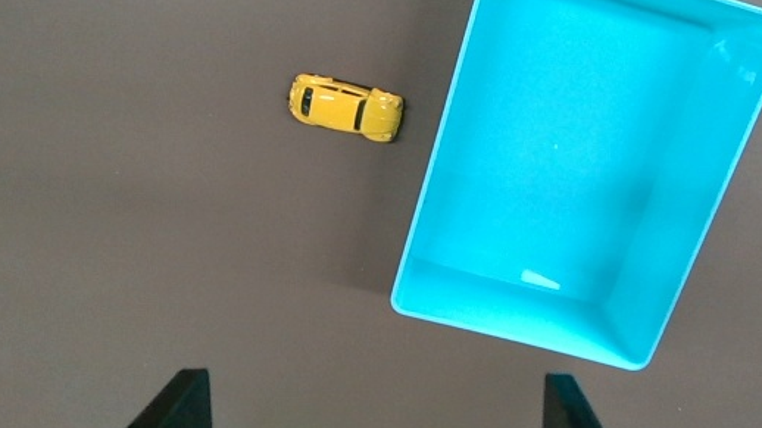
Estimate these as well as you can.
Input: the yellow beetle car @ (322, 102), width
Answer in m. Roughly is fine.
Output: 0.04 m.
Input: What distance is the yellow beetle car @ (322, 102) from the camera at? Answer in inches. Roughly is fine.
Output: 21 in.
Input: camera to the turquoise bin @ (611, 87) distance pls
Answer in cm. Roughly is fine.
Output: 54 cm.
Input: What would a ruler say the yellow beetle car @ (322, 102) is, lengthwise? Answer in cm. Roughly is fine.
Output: 11 cm.
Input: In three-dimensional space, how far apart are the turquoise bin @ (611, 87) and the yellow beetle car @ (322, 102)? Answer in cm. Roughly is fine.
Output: 27 cm.
